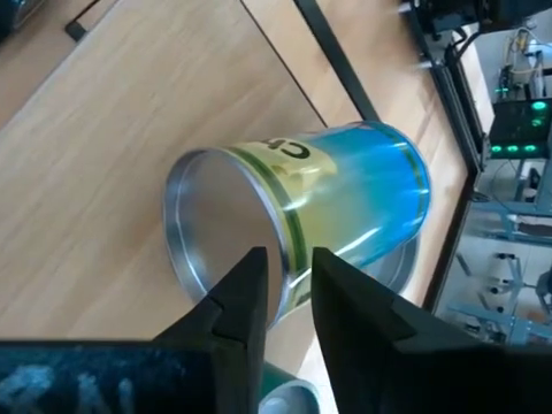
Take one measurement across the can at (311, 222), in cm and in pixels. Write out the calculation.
True size: about 11.1 cm
Opposite edges: (168, 247), (429, 203)
Size in pixels = sqrt((429 - 168)^2 + (247 - 203)^2) = 265 px
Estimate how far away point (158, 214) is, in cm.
15.1
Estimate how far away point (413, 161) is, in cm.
15.5
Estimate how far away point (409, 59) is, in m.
0.58
